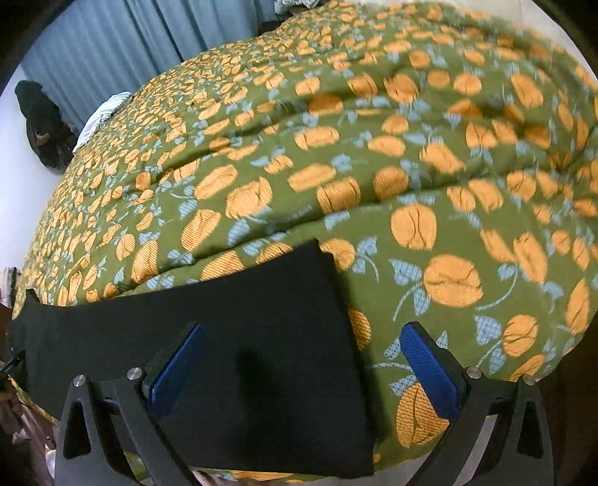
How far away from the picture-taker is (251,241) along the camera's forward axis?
17.9cm

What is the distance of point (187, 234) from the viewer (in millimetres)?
201

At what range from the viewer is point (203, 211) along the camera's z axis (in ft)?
0.693

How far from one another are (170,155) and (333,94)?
25.8cm

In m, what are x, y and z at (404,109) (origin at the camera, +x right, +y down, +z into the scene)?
(0.120, -0.173, 0.209)

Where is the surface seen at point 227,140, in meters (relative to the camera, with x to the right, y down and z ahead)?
(-0.104, -0.162, 0.278)

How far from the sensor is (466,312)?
111mm

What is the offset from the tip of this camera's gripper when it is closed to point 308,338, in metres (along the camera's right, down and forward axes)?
(0.002, 0.007, -0.009)

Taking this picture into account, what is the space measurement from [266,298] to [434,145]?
207 millimetres

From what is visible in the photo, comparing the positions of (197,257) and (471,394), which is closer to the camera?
(471,394)

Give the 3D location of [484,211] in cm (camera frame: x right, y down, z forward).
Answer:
(14.7, -3.8, 14.0)

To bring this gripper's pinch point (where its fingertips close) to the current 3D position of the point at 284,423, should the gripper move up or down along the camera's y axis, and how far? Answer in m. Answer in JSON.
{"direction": "down", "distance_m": 0.052}

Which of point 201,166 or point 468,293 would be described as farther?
point 201,166

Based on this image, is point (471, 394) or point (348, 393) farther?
point (348, 393)

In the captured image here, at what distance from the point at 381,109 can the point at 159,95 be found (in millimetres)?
944

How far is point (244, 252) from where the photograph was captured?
17.4 cm

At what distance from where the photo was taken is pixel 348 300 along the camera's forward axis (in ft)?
0.443

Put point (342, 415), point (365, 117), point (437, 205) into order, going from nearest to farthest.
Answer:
1. point (342, 415)
2. point (437, 205)
3. point (365, 117)

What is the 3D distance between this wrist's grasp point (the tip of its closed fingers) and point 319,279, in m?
0.026

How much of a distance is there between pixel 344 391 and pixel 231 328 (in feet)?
0.254

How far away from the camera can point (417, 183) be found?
164 mm

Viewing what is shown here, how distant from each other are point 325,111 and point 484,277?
0.245 m

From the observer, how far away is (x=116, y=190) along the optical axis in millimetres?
304

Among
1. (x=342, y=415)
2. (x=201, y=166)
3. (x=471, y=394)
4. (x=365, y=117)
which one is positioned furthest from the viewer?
(x=201, y=166)

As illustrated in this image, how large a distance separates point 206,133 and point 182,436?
1.196 ft

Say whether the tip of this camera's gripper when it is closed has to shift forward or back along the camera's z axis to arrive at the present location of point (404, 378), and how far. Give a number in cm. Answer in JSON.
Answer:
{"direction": "back", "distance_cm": 2.3}

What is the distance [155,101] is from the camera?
598 mm
